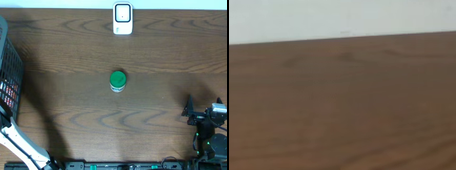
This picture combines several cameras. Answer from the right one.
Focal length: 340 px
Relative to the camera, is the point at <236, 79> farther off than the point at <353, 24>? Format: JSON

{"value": false}

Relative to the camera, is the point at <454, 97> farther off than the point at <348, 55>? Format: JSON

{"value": false}

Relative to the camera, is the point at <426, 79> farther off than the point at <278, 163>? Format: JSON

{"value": true}

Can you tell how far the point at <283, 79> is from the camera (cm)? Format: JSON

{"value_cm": 48.7}

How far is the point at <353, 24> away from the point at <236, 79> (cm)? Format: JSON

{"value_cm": 22.3}

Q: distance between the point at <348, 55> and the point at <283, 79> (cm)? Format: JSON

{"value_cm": 12.1}

